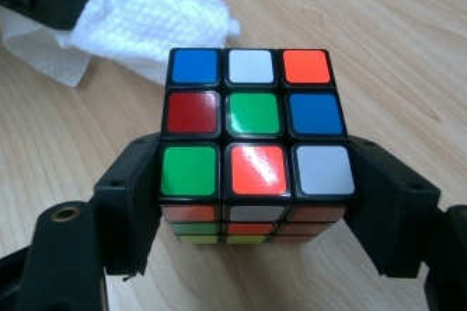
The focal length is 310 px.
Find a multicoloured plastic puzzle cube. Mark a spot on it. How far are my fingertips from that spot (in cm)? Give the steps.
Where the fingertips would meet: at (243, 160), depth ≈ 11.2 cm
Multicoloured plastic puzzle cube: at (253, 115), depth ≈ 8.2 cm
Forward = object depth - fingertip depth = 8.2 - 11.2 = -3.0 cm
Right of the fingertips ≈ 0.0 cm
Down from the fingertips ≈ -1.4 cm
Total distance = sqrt(forward^2 + right^2 + down^2) = sqrt((-3.0)^2 + 0.0^2 + (-1.4)^2) = 3.3 cm
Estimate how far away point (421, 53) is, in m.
0.19
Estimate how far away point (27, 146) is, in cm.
16.7
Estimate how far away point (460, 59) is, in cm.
18.4
